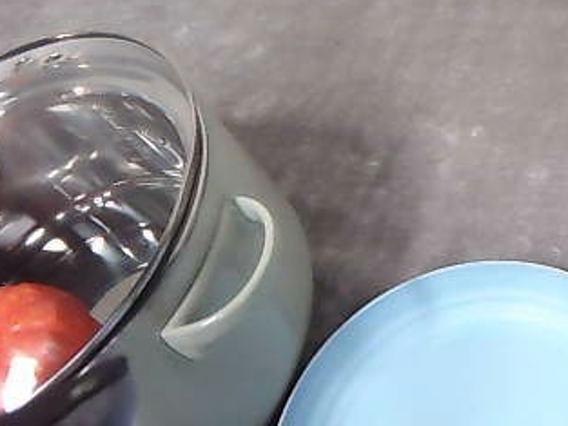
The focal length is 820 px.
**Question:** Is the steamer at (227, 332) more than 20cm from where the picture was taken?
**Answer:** yes

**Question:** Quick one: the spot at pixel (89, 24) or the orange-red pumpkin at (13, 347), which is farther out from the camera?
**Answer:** the spot at pixel (89, 24)

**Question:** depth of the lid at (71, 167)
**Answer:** about 50.6cm

